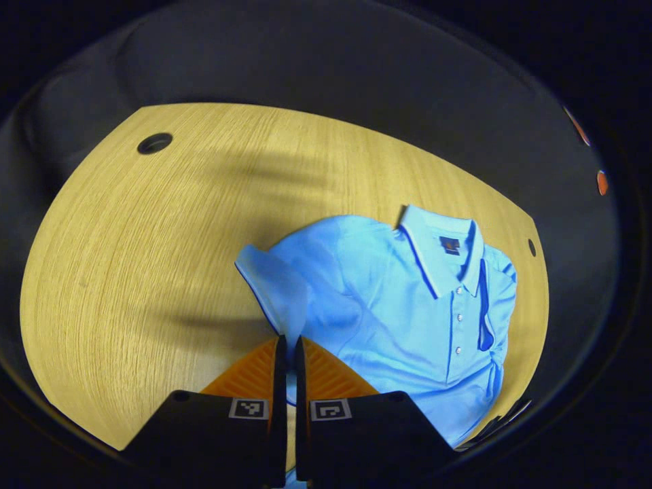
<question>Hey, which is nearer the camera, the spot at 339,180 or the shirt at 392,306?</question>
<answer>The shirt at 392,306.</answer>
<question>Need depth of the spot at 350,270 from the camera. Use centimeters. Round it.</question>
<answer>About 21 centimeters.</answer>
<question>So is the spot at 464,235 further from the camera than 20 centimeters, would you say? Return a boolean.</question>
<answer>True</answer>
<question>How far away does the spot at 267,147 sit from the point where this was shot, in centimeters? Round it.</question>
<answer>About 26 centimeters.</answer>
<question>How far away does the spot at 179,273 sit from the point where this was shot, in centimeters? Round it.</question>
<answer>About 17 centimeters.</answer>
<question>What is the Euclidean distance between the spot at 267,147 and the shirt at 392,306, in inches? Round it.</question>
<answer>About 11 inches.</answer>
